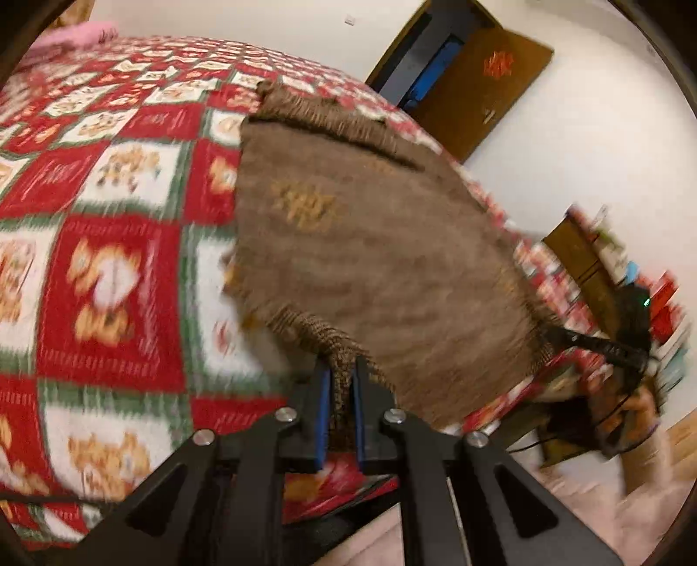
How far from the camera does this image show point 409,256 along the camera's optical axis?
0.204m

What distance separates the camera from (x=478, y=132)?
1753 millimetres

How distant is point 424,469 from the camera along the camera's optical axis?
55mm

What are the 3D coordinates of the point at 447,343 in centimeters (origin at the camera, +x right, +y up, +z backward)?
(7.8, -3.3, -18.2)

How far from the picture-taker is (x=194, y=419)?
93 mm

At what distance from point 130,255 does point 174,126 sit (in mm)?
141

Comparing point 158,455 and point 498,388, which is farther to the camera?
point 498,388

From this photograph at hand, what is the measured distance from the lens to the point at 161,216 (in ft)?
0.393

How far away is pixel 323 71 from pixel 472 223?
0.793 meters

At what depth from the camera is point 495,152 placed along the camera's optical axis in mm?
1729

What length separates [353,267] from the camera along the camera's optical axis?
17.1 cm

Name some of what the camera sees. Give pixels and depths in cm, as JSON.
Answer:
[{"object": "sweater", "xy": [370, 261], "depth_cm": 18.0}]

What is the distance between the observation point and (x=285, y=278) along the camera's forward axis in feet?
0.471

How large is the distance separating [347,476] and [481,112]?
8.607ft

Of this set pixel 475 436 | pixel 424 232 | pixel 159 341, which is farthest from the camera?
pixel 424 232

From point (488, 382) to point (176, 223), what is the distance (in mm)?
245

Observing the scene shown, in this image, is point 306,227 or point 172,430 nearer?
point 172,430

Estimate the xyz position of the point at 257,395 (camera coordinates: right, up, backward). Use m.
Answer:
(-0.038, -0.044, -0.112)
